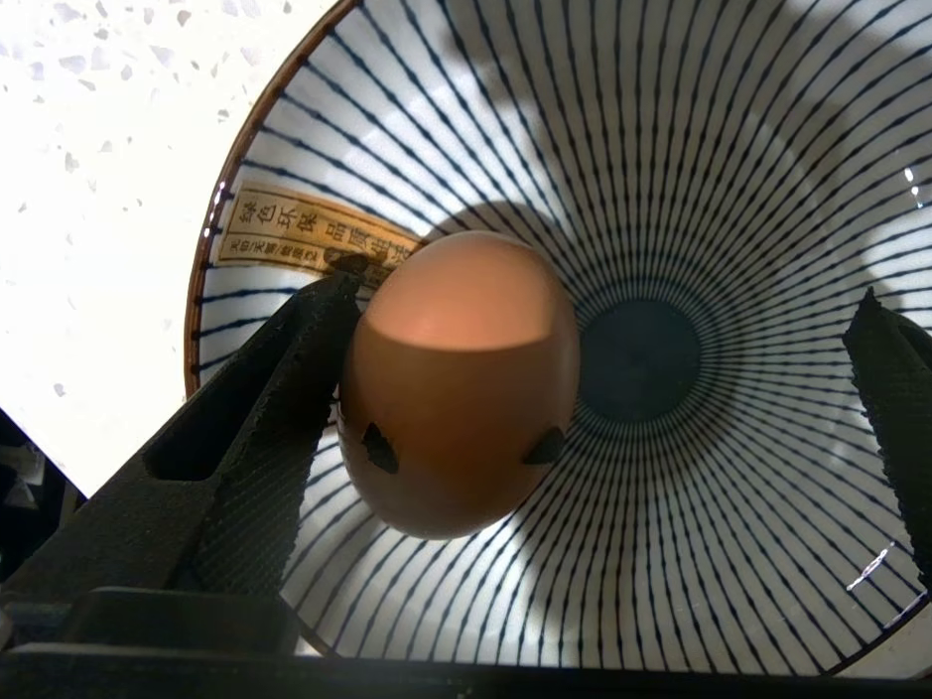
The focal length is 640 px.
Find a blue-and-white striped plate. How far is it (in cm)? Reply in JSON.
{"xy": [776, 146], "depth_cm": 13.9}
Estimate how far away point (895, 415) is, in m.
0.104
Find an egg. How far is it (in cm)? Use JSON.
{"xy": [464, 352], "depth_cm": 9.8}
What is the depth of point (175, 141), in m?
0.127
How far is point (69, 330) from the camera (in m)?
0.136
